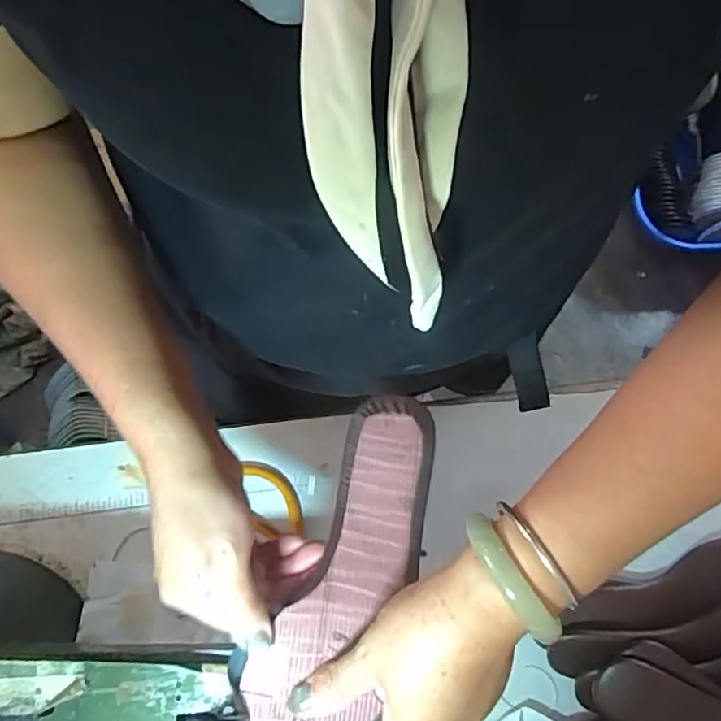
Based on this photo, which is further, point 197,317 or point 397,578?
point 197,317

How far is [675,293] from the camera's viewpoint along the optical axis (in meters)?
1.282

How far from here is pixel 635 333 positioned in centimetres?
135.5

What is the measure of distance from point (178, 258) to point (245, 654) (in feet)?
0.799

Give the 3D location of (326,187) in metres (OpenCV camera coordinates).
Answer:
(-0.010, -0.052, 0.189)

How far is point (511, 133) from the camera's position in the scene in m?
0.178

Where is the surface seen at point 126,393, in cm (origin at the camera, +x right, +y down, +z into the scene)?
(-12.4, 1.9, 32.1)

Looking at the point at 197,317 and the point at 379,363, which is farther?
the point at 197,317

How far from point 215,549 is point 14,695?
0.496 feet

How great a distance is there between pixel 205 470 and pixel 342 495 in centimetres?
8.3

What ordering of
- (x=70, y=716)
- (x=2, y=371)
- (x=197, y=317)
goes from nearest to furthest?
(x=70, y=716)
(x=197, y=317)
(x=2, y=371)

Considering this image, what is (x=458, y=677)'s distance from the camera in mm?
253

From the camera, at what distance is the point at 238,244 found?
1.067ft

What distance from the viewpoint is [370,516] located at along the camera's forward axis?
342 mm

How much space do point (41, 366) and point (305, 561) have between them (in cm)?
125.4

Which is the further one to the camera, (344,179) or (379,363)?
(379,363)

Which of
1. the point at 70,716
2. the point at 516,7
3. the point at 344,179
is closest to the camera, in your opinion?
the point at 516,7

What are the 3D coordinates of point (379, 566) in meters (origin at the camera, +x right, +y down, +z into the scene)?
(0.011, 0.121, 0.329)

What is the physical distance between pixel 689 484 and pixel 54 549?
52.1 cm

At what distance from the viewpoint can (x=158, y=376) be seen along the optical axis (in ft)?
1.072

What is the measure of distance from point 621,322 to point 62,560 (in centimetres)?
125.9

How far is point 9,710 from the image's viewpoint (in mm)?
318

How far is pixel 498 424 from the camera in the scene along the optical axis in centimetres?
56.5
